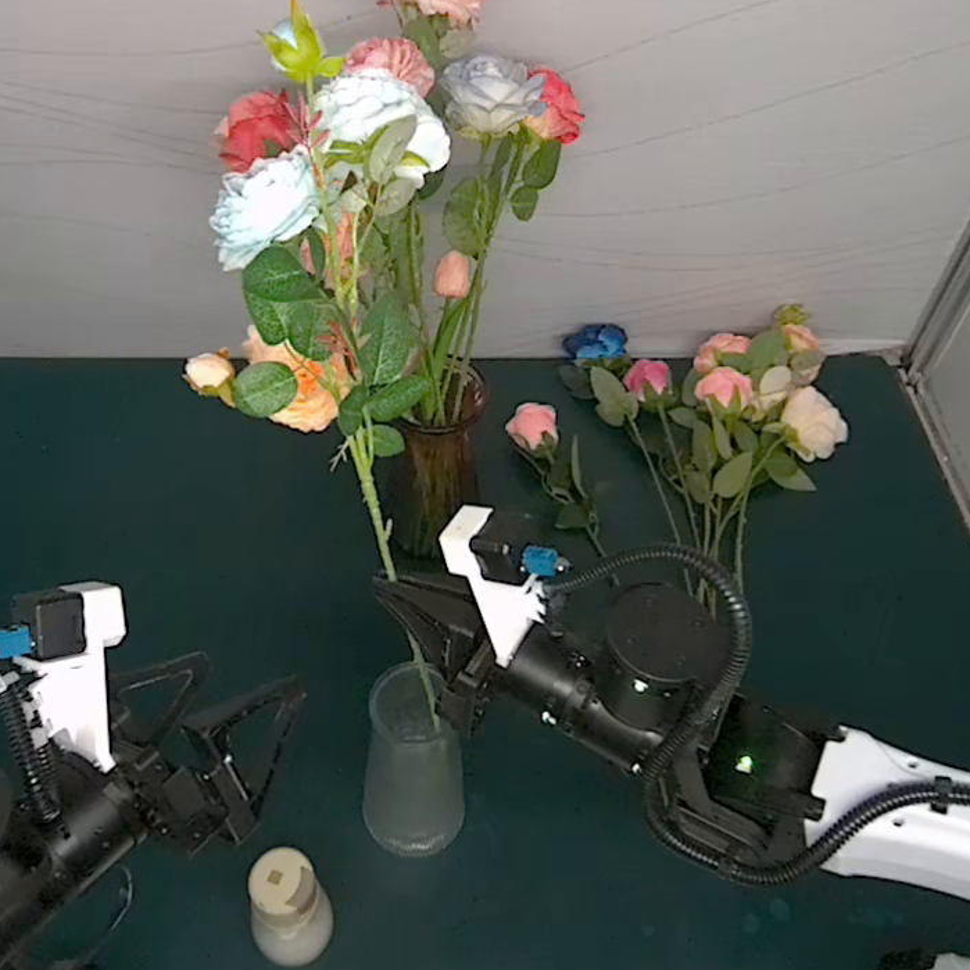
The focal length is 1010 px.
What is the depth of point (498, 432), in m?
1.159
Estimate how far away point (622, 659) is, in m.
0.519
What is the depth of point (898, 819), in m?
0.504
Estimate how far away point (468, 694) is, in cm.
58.2
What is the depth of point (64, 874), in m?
0.489
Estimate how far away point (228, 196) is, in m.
0.530
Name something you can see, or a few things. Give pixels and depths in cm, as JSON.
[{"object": "pink bud stem", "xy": [450, 271], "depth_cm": 90.2}, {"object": "cream capped bottle", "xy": [293, 913], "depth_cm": 73.6}, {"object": "dark blue small flower", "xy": [594, 340], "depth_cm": 120.2}]
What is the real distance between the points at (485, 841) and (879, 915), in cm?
32.6
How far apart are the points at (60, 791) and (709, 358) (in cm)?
91.9
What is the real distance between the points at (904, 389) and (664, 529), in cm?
40.6
